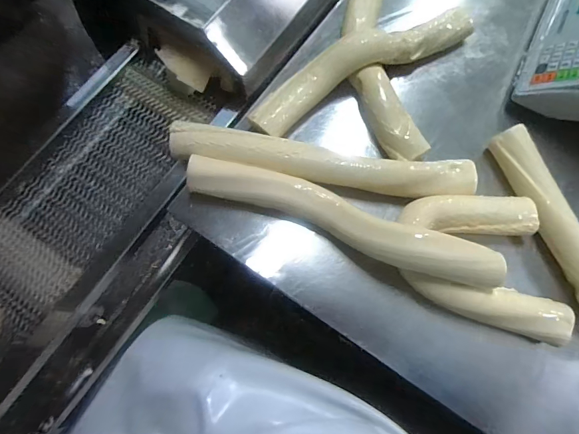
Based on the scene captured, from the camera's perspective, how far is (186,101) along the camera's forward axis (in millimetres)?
542

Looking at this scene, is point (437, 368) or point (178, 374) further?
point (178, 374)

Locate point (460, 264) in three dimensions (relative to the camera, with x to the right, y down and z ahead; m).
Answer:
(0.197, 0.054, 0.421)

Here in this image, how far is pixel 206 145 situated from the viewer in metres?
0.467

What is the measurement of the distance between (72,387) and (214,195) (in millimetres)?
337

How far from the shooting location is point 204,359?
1.833 ft

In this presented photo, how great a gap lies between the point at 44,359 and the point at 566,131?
0.756 metres

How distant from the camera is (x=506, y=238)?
18.65 inches

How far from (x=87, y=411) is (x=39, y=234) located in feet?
0.941

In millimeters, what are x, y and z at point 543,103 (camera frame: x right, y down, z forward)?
(350, -157, 500)

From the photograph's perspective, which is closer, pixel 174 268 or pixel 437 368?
pixel 437 368

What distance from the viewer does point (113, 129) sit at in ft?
1.785

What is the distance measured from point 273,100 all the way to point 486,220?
1.017 ft

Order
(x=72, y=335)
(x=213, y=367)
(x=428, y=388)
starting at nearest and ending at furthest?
(x=428, y=388) → (x=72, y=335) → (x=213, y=367)

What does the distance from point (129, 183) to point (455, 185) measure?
43.7 centimetres

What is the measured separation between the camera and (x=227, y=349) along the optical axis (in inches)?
22.57

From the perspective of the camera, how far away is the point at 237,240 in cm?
47.7

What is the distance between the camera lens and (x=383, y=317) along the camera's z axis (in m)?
0.459

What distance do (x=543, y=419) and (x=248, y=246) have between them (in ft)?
1.319

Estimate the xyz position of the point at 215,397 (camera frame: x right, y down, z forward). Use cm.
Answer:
(-10.1, 24.6, 51.1)

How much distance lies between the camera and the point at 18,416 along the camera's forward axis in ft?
1.529

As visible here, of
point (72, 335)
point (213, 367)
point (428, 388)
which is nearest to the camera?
point (428, 388)
